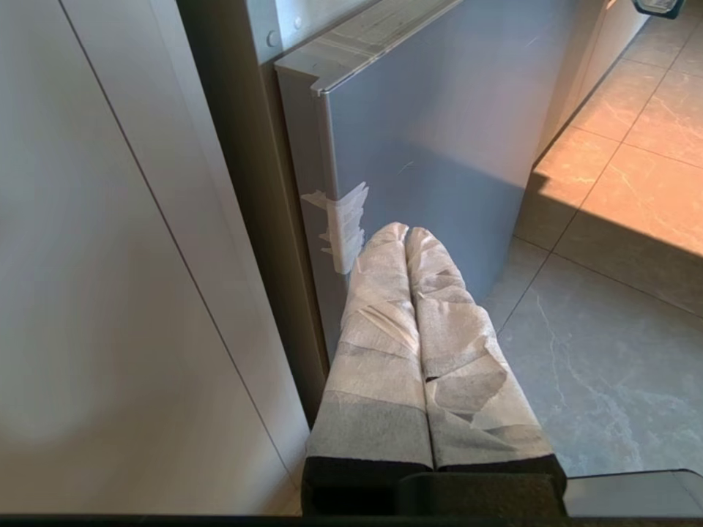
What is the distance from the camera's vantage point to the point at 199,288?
42.8 centimetres

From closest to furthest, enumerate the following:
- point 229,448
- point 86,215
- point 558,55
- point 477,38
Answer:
point 86,215 → point 477,38 → point 229,448 → point 558,55

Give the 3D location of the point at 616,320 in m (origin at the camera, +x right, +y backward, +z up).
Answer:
(0.610, -1.105, -0.133)

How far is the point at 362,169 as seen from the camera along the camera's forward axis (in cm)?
40.3

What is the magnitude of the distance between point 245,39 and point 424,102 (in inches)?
7.05

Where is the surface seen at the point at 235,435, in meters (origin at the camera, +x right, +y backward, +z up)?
(-0.150, -0.609, -0.219)

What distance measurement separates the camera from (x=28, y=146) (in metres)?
0.260

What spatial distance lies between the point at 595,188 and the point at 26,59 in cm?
144.4

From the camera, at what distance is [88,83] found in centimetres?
27.1

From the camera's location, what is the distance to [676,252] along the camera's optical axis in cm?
122.3

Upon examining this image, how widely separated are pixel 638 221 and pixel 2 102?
1427 millimetres

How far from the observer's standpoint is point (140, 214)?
340 mm

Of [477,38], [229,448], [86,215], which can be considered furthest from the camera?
[229,448]

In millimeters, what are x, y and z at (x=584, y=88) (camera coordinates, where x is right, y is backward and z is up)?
(710, -1474, 540)

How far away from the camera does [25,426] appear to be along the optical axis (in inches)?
13.30

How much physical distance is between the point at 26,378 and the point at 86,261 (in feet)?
0.287

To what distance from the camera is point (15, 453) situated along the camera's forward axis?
1.117 ft

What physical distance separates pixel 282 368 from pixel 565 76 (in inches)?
41.35

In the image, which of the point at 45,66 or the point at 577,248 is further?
the point at 577,248

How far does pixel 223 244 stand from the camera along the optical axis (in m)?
0.429

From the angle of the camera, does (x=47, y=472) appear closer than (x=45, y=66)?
No

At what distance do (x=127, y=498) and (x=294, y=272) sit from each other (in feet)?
0.910
